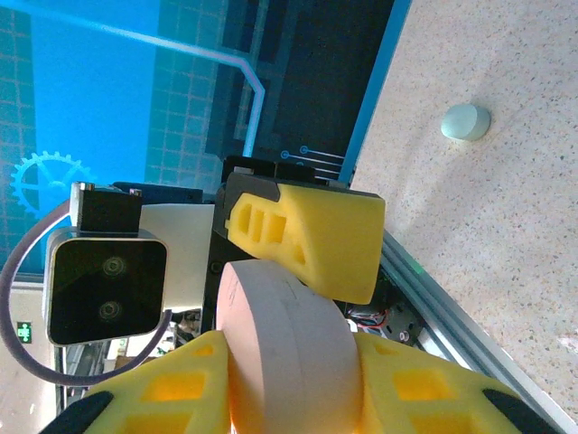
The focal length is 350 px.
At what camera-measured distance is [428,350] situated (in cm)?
46.1

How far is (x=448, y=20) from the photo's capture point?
0.504m

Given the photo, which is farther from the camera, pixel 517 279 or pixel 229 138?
pixel 229 138

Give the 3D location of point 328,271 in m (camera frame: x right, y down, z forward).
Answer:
(0.010, 0.013, 0.091)

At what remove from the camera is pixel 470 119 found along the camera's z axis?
410 millimetres

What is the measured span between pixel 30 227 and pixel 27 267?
4.48 inches

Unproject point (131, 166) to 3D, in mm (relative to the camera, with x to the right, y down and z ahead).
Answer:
(-317, -107, 703)

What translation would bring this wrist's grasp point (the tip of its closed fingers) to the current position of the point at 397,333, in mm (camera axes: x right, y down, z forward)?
(150, 124, 404)

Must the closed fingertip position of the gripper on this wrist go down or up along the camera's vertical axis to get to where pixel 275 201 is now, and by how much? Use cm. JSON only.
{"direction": "up", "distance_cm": 4.0}

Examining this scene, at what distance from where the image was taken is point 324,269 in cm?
9.1

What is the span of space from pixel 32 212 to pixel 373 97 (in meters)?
0.720

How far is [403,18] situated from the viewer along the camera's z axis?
0.632 metres

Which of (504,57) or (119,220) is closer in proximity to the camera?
(119,220)

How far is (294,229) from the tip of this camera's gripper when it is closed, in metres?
0.033

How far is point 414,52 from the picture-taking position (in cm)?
57.3

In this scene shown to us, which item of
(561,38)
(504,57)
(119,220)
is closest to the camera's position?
(119,220)

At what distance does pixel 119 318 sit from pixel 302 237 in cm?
9.1

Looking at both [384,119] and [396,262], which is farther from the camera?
[384,119]

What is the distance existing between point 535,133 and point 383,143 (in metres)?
0.291

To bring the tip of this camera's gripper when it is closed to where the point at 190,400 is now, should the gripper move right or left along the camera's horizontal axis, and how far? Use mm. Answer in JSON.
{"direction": "left", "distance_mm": 19}

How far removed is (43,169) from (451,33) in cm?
73.8

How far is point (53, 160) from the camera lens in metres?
0.664

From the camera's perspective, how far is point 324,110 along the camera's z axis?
74.1 centimetres

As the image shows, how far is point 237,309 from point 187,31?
66.5cm

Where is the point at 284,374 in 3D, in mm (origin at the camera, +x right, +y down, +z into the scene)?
(-1, 31, 72)

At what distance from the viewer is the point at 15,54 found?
0.580 m

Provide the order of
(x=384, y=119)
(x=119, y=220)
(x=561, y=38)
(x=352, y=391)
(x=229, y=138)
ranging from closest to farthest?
(x=352, y=391)
(x=119, y=220)
(x=561, y=38)
(x=384, y=119)
(x=229, y=138)
